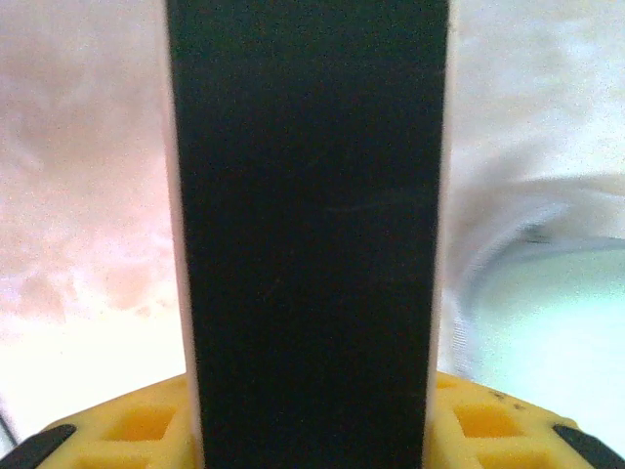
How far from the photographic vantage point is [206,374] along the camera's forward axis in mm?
60

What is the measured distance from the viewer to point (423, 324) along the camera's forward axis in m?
0.06

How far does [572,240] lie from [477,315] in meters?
0.05

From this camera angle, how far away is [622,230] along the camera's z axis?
0.17 m

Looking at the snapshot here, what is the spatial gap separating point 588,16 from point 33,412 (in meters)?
0.31

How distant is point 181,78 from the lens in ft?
0.18

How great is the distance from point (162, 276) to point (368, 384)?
0.14m

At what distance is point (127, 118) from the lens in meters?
0.16

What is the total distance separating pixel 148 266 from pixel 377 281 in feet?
0.48

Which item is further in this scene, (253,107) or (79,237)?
(79,237)

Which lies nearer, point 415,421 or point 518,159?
point 415,421

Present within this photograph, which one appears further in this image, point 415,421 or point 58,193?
point 58,193

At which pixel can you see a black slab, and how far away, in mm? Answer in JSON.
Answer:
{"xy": [307, 243], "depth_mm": 59}

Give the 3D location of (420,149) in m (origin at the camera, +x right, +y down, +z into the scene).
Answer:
(0.016, -0.013, 0.058)

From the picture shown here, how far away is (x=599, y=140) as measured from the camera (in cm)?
15.9

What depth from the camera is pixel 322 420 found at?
0.06 metres

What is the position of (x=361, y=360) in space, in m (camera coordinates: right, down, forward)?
(0.008, 0.019, 0.061)

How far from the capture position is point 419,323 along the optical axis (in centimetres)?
6.1
